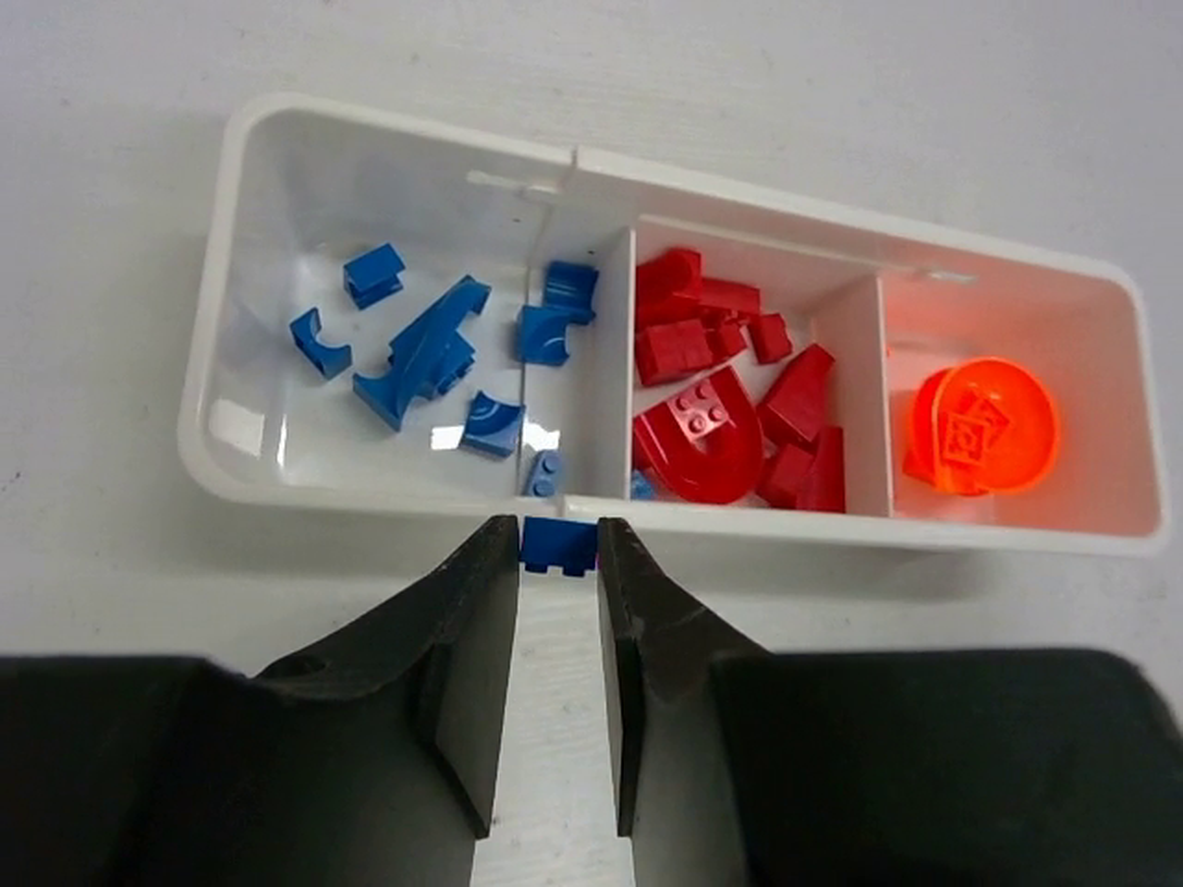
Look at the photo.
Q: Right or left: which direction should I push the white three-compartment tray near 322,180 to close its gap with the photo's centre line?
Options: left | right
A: right
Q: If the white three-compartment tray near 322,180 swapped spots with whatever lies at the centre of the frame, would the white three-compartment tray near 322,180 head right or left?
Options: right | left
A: right
